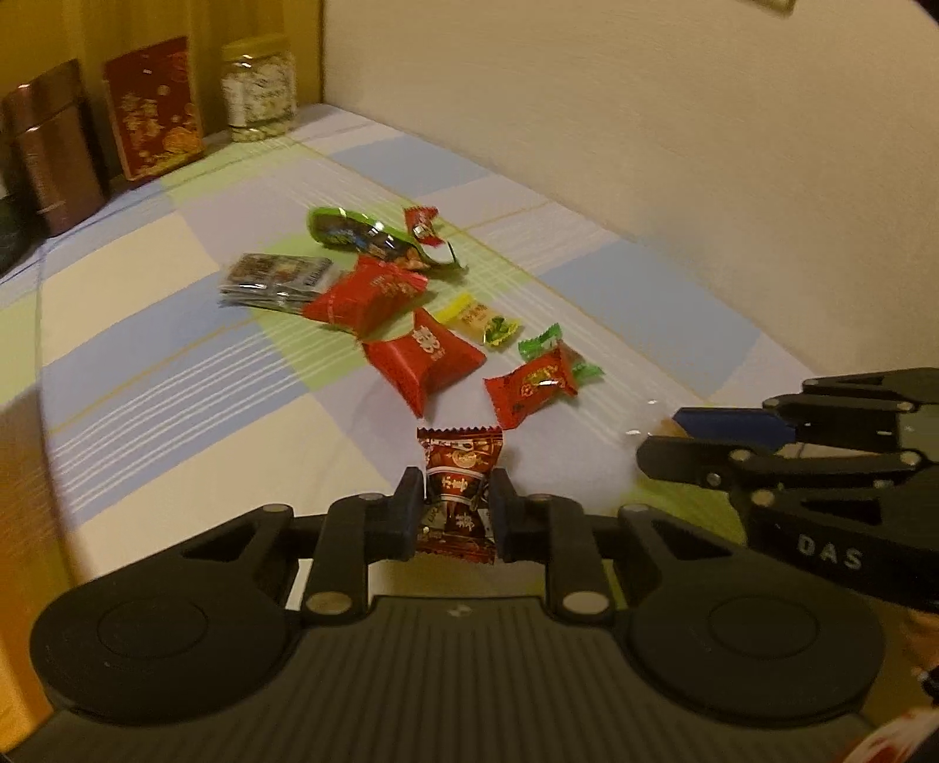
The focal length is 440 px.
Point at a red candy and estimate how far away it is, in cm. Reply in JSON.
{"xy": [428, 358], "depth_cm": 21.2}
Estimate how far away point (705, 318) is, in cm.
30.1
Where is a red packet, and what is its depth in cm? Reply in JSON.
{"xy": [516, 393], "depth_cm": 22.4}
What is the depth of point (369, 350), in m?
0.21
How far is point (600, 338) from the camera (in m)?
0.27
